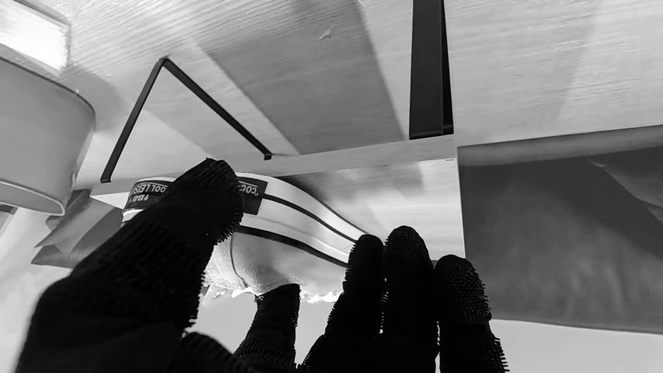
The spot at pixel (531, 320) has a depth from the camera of 25.3 cm.
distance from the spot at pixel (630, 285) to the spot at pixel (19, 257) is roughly 97.2 cm
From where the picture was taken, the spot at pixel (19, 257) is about 59.0 cm away.
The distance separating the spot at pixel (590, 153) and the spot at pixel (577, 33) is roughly 13.5 cm.
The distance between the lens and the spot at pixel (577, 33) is 20.5 cm.
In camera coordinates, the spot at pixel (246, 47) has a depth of 27.4 cm.
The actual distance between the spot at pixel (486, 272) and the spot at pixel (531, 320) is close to 5.3 cm.
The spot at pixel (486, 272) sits 28.3 cm from the camera.
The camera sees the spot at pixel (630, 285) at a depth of 23.1 cm.
